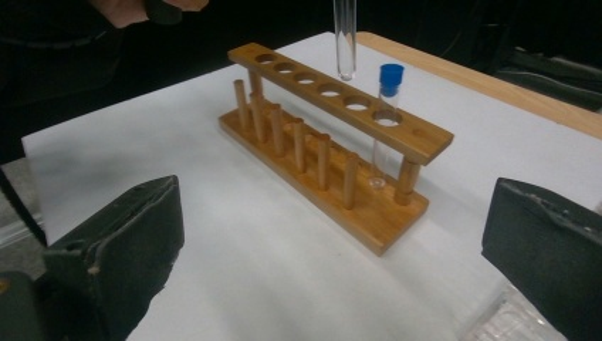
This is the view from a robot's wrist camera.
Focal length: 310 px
Compute the depth of the spot at [132, 253] in camera coordinates.
a: 0.037 m
b: 0.065 m
b
Depth-wise, the spot at [544, 20] or the spot at [171, 169]: which comes first?
a: the spot at [171, 169]
b: the spot at [544, 20]
a
Check the photo: how much farther is the spot at [561, 73] than the spot at [365, 249]?
a: 2.869 m
b: 5.779 m
c: 1.424 m
d: 0.707 m
c
What's the range from the camera to the spot at [97, 58]?
a: 0.242 m
b: 0.479 m
a
